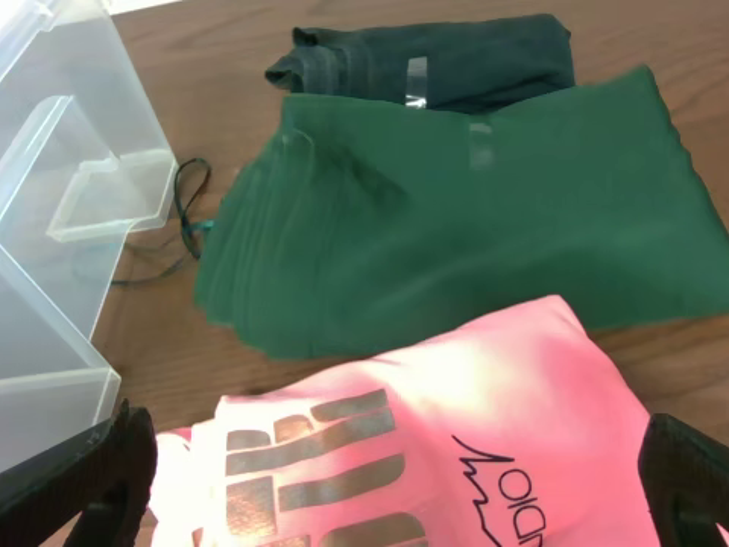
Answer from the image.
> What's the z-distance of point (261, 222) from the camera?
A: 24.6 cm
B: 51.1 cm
A
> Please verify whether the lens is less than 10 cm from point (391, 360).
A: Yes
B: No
B
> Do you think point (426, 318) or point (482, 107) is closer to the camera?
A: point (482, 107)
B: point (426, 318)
B
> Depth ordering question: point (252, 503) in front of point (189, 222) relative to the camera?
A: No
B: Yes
B
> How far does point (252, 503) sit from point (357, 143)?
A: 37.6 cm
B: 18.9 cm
B
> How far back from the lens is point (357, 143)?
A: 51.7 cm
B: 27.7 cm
B
